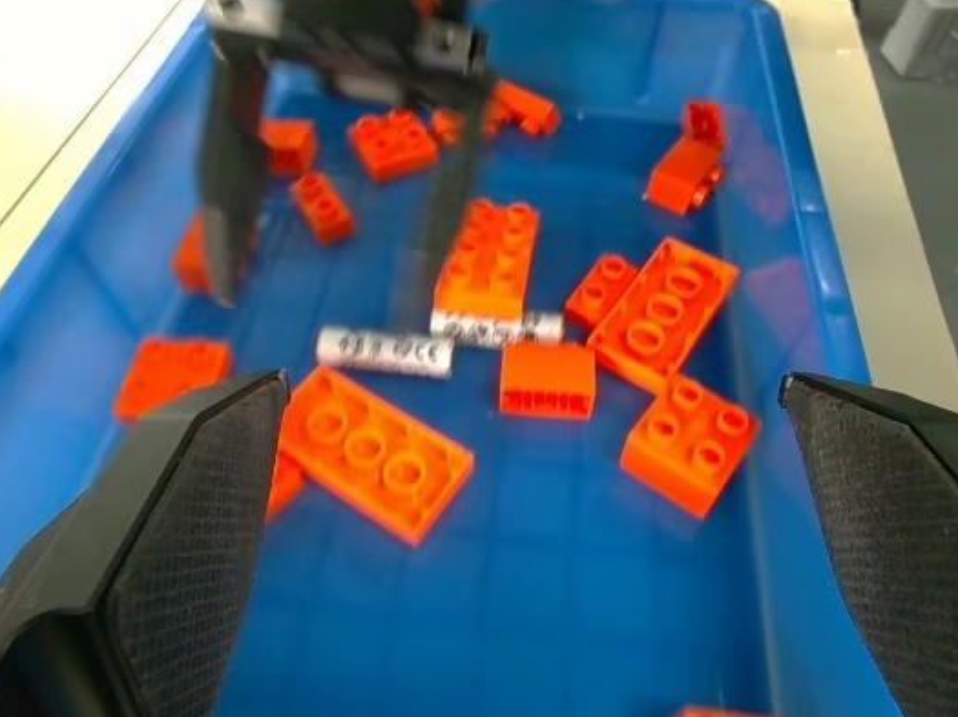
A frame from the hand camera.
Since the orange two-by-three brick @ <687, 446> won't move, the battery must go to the right in the image to meet it.
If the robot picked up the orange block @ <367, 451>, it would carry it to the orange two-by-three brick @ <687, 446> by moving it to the right in the frame.
